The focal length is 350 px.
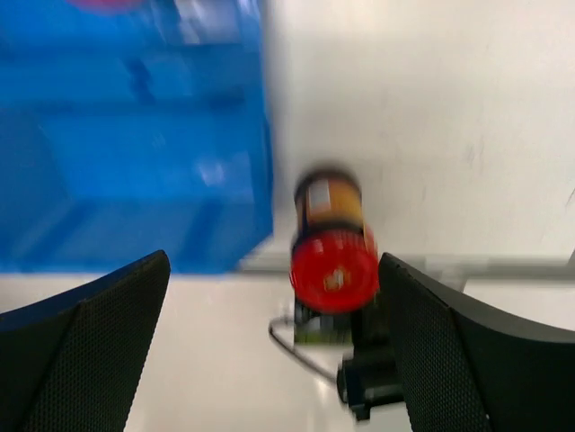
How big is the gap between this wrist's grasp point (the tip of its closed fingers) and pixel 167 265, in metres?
0.047

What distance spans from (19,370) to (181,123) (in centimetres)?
28.8

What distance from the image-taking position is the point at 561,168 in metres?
0.338

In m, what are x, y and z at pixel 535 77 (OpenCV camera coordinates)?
(0.210, -0.121, 0.294)

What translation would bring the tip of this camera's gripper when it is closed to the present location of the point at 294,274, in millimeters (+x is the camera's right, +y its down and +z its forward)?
(11, 21, 97)

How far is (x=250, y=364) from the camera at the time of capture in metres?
0.524

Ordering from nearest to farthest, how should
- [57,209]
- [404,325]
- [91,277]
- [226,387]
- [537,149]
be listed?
1. [404,325]
2. [537,149]
3. [57,209]
4. [91,277]
5. [226,387]

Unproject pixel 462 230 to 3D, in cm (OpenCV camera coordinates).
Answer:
(19.1, 1.0, 38.3)

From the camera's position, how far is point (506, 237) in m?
0.385

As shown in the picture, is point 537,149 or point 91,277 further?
point 91,277

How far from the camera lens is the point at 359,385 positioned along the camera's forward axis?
319mm

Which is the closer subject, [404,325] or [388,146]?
[404,325]

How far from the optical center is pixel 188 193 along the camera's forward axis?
367mm

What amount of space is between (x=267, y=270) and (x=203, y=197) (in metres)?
0.121

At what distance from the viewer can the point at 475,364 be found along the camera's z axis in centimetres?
7.2

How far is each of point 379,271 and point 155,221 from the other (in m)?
0.247

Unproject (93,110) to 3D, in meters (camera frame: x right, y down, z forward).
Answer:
(-0.179, -0.103, 0.322)

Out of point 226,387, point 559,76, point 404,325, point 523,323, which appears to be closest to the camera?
point 523,323

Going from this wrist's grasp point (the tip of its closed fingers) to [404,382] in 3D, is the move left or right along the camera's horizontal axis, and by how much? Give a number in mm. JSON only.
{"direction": "right", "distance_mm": 45}

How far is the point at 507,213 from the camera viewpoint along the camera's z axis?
0.368 metres

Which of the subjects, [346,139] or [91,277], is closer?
[346,139]

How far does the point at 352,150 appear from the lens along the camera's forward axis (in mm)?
338

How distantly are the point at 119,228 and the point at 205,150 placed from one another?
0.355ft

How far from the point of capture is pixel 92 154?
1.137 feet

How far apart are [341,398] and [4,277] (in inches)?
17.32

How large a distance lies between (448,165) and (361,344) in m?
0.201

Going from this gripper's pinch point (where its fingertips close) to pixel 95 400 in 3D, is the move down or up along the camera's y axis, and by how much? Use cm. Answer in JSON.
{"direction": "down", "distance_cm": 3.2}
